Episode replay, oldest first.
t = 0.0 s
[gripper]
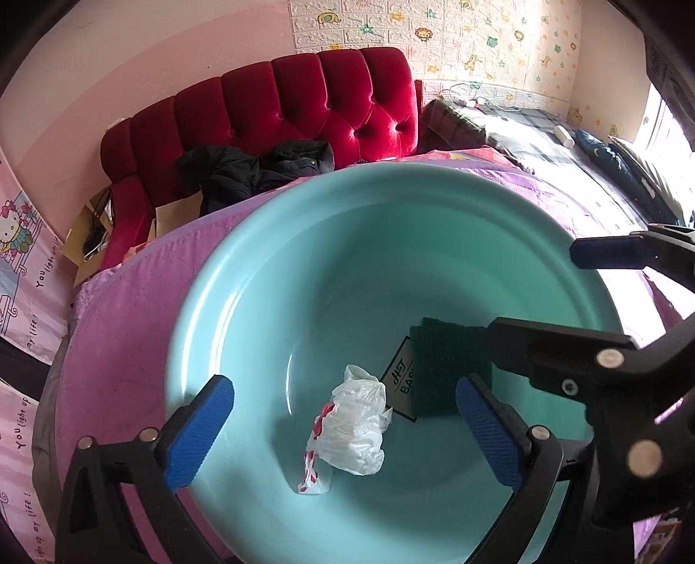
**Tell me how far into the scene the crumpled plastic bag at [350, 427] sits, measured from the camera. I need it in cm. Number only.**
13.3

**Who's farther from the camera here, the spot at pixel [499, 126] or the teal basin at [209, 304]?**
spot at pixel [499, 126]

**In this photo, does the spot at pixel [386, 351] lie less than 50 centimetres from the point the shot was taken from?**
yes

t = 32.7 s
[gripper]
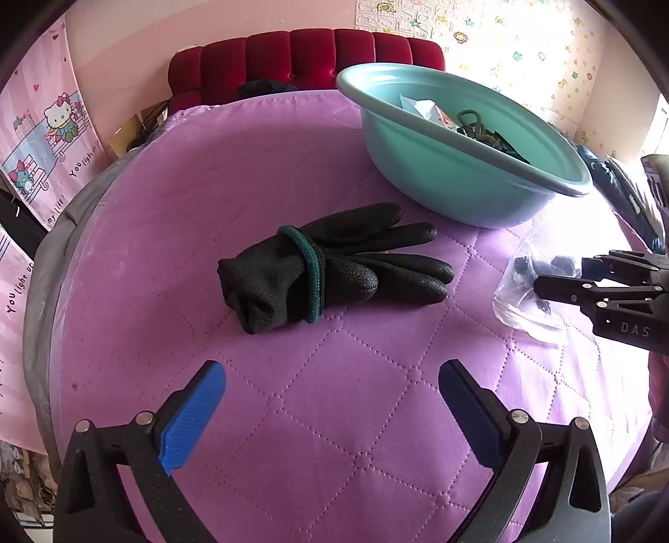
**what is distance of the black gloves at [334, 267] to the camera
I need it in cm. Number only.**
13.8

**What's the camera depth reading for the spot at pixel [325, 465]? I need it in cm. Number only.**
11.7

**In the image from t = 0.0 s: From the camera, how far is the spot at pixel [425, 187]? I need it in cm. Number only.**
18.1

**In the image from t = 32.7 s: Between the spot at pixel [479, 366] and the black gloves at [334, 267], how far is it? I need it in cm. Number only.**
11.7

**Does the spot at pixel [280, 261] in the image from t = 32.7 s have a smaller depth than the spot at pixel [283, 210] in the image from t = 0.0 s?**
yes

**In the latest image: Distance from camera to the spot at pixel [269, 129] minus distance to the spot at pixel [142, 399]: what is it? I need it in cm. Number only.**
15.4

